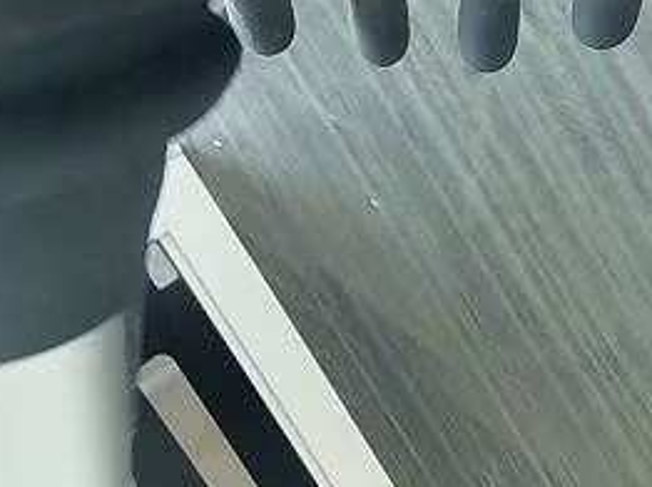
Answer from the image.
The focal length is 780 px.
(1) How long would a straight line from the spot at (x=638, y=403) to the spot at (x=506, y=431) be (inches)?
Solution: 9.2 in
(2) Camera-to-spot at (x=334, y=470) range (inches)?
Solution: 50.8 in
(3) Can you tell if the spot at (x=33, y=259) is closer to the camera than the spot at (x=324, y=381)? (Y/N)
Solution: Y
